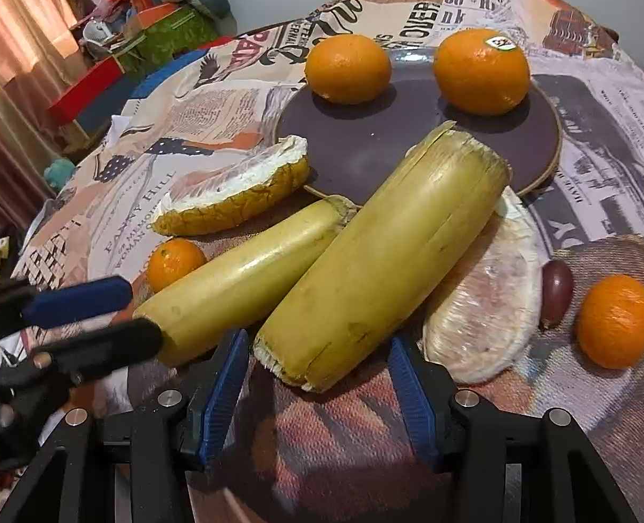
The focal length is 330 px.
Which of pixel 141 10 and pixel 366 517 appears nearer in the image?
pixel 366 517

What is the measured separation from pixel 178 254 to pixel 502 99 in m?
0.206

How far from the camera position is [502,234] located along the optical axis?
0.110m

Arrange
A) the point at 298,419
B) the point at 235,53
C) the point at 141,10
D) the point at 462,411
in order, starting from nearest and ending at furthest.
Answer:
the point at 462,411
the point at 298,419
the point at 235,53
the point at 141,10

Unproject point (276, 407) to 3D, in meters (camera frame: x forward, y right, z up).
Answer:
(0.118, -0.017, -0.057)

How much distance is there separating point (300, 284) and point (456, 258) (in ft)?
0.173

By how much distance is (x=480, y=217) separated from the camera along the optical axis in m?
0.097

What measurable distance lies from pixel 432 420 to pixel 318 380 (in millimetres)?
43

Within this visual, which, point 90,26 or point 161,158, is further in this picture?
point 90,26

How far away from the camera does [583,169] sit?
0.475ft

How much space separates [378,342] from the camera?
0.104 m

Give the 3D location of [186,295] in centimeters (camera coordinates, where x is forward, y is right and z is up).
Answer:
(12.6, -5.5, -1.4)

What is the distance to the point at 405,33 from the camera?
35.7 cm

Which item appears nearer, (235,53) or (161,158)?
(161,158)

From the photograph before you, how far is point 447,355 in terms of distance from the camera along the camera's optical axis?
109 millimetres

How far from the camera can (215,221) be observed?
170mm

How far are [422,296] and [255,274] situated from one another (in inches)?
2.53

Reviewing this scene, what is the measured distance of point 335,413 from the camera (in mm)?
111

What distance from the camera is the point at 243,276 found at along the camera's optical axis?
12.8cm

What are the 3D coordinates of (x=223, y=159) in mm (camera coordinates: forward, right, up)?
(225, -72, 74)

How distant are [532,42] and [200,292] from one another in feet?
1.377

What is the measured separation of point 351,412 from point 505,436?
0.060 meters

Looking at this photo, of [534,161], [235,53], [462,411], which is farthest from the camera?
[235,53]
